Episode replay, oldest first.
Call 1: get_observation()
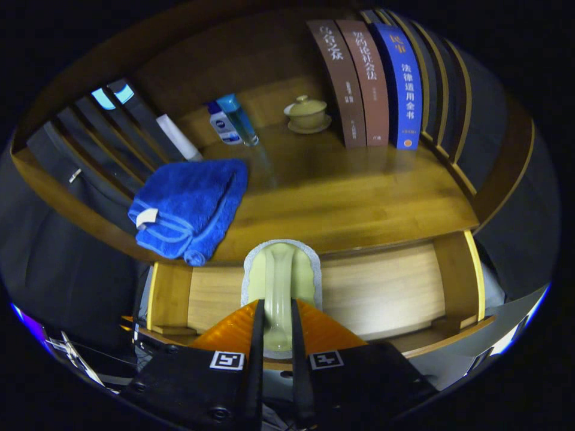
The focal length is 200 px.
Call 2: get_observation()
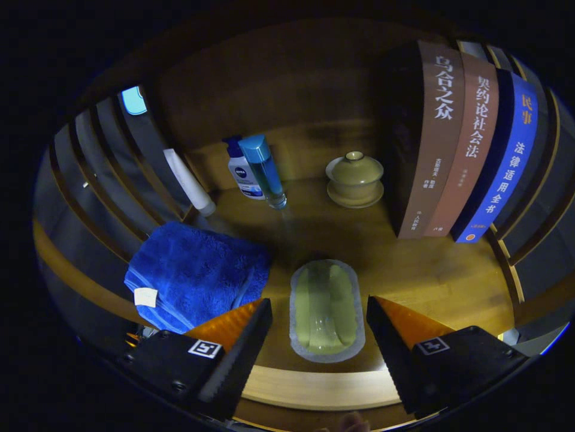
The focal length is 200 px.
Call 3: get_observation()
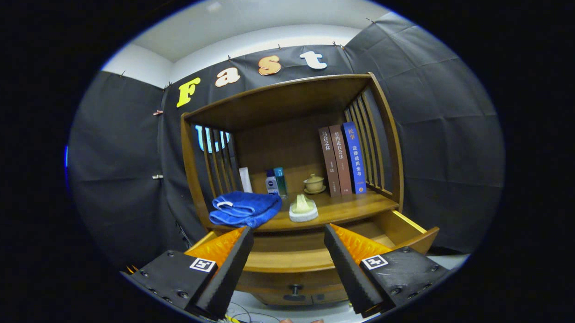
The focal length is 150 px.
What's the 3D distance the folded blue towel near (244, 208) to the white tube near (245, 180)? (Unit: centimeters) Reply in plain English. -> Looks like 24.7 cm.
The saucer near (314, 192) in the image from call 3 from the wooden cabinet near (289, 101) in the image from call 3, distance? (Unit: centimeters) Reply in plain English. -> Straight line: 38.6 cm.
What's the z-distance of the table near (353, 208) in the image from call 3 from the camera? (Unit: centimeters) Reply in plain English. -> Its depth is about 35.1 cm.
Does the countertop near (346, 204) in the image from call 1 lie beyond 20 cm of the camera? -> yes
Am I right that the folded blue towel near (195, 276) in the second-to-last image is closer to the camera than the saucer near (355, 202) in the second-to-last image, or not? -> yes
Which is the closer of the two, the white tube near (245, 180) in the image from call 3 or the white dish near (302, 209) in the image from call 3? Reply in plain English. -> It's the white dish.
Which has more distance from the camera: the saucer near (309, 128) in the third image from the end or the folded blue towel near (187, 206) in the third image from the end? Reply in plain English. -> The more distant is the saucer.
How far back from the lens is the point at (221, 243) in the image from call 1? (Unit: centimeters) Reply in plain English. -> 26.4 cm from the camera.
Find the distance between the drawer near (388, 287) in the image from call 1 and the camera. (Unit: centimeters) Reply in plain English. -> Close to 27.0 cm.
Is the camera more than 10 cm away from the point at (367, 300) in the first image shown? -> yes
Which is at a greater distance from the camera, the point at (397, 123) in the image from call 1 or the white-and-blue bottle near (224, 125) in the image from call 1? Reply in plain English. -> The more distant is the white-and-blue bottle near (224, 125) in the image from call 1.
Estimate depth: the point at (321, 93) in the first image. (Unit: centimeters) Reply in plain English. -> Close to 33.2 cm.
